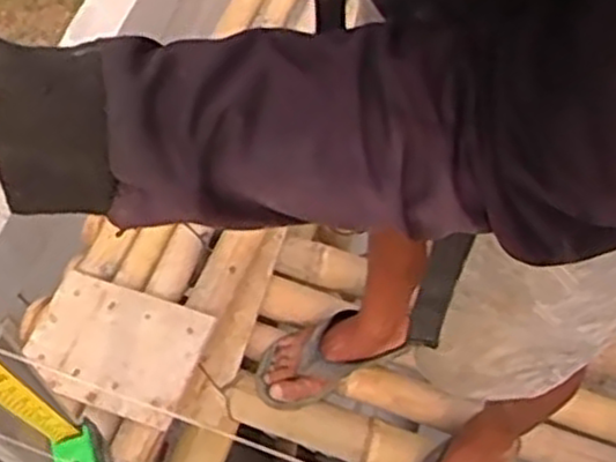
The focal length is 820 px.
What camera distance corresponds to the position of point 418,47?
33.8cm

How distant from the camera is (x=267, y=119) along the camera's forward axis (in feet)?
1.053

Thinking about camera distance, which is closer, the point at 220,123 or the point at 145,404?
the point at 220,123

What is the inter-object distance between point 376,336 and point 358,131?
930 millimetres

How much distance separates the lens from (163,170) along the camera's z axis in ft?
0.991

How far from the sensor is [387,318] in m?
1.211

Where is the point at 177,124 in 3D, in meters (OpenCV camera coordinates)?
(-0.049, -0.040, 0.307)

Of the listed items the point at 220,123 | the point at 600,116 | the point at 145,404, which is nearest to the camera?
the point at 600,116

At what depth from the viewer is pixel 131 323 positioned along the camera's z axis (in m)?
1.183

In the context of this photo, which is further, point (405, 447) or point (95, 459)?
point (405, 447)

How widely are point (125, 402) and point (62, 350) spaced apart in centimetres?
12.4

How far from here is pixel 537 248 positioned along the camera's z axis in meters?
0.333

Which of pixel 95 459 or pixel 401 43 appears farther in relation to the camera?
pixel 95 459

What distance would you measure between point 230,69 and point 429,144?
0.272ft

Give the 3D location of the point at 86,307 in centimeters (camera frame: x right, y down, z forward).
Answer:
(-32.6, 11.3, 119.8)

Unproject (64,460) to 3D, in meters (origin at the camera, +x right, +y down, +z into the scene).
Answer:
(-0.199, 0.187, 0.664)

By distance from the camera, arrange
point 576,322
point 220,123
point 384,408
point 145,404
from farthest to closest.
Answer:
1. point 384,408
2. point 145,404
3. point 576,322
4. point 220,123

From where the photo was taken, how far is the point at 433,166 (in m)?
0.324

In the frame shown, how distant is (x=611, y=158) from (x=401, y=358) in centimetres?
101.1

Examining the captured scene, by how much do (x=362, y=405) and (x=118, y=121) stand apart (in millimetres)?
1041

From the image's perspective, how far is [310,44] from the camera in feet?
1.102

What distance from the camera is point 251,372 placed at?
49.18 inches

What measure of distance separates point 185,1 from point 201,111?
1.874 m
